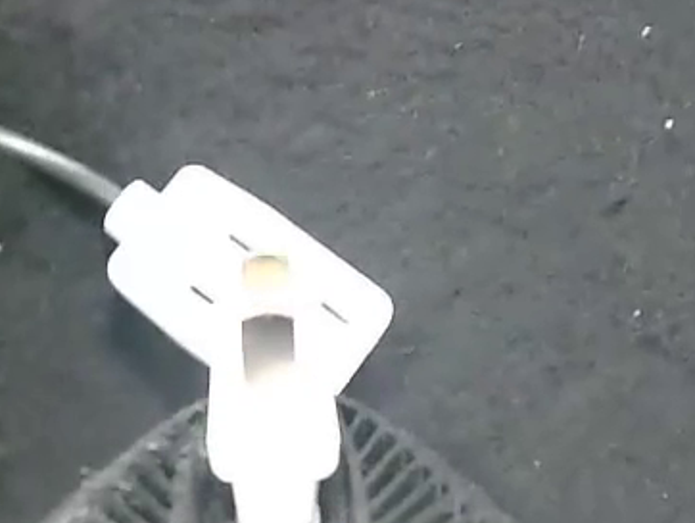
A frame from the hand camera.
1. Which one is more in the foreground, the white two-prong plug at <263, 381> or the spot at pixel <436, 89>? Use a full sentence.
For the white two-prong plug at <263, 381> versus the spot at pixel <436, 89>, closer to the camera is the white two-prong plug at <263, 381>.
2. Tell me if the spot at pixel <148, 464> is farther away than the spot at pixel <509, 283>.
Nope
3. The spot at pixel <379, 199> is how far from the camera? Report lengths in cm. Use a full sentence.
The spot at pixel <379, 199> sits 18.9 centimetres from the camera.
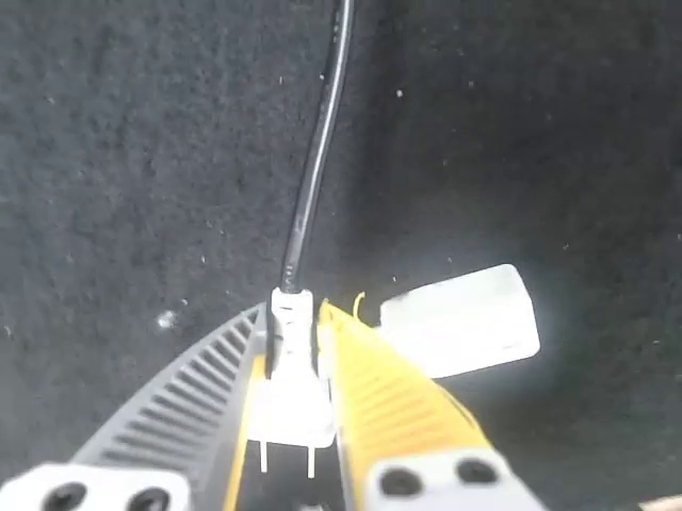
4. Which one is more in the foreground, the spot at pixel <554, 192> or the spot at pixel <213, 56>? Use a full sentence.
For the spot at pixel <554, 192> versus the spot at pixel <213, 56>, closer to the camera is the spot at pixel <213, 56>.
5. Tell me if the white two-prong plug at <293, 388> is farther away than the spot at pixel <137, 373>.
Nope
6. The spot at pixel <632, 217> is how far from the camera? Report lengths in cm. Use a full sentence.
The spot at pixel <632, 217> sits 16.3 centimetres from the camera.
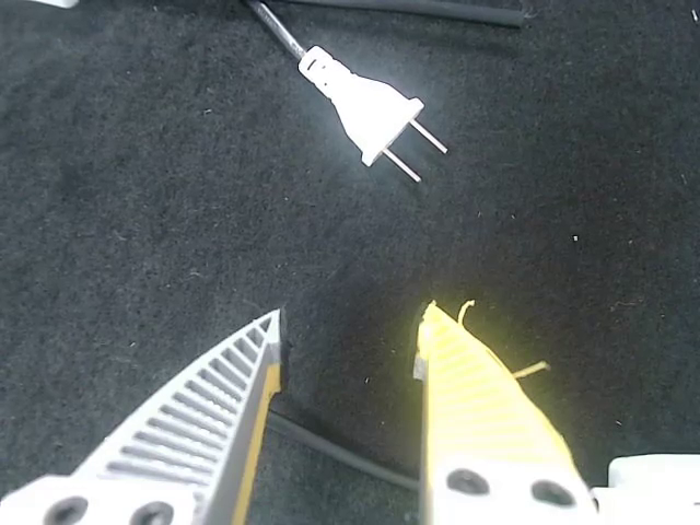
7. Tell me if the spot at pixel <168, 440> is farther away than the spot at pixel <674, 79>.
Nope
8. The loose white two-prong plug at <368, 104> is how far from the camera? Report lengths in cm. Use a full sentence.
The loose white two-prong plug at <368, 104> sits 17.0 centimetres from the camera.
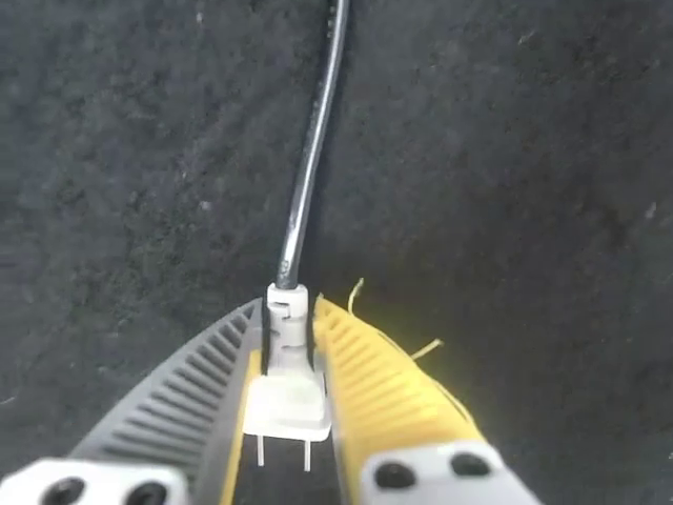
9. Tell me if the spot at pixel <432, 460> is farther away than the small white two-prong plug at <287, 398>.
Nope
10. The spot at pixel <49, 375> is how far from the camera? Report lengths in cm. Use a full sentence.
The spot at pixel <49, 375> sits 12.9 centimetres from the camera.
